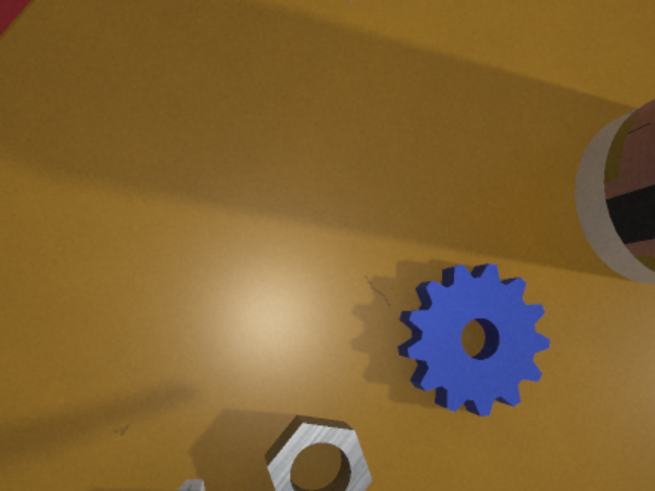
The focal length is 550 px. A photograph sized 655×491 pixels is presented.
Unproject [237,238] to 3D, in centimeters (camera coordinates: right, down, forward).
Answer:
(-2.7, -0.2, 16.5)

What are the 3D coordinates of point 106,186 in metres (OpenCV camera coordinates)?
(-0.062, -0.016, 0.161)

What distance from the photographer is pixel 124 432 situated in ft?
0.501

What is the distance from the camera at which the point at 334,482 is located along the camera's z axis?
15.8 centimetres

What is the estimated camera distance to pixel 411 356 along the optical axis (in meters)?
0.160

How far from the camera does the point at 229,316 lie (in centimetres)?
16.2

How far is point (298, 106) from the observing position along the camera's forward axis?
0.173 metres

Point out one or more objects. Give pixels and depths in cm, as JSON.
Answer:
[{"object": "gear", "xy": [497, 348], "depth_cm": 16.4}]

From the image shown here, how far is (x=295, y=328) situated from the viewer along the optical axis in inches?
6.48

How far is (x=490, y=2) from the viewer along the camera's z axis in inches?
7.47

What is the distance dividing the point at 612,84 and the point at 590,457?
0.420 feet

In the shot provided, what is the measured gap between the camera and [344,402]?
0.164 metres
